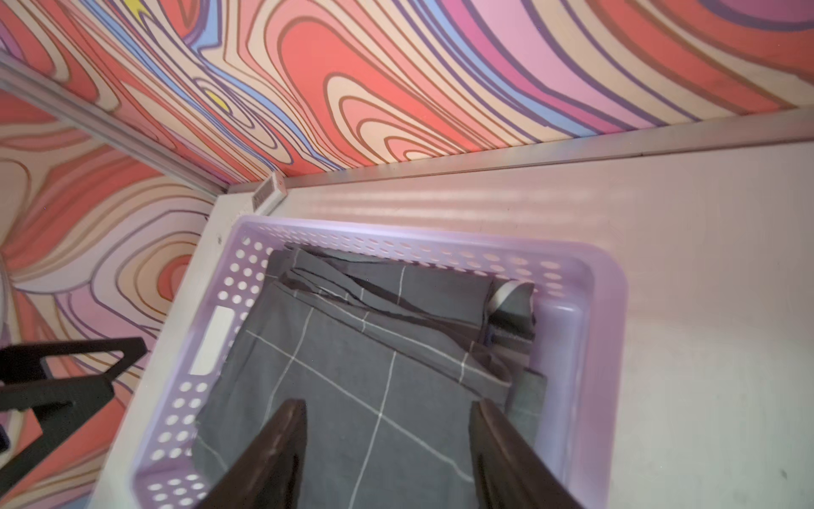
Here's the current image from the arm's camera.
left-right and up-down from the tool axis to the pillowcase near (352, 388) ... Left: 3.3 centimetres / down: 8.6 centimetres
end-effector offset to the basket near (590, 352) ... Right: 7.5 centimetres / up: 0.6 centimetres / forward: 2.2 centimetres
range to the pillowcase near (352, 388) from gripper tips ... 12.4 centimetres
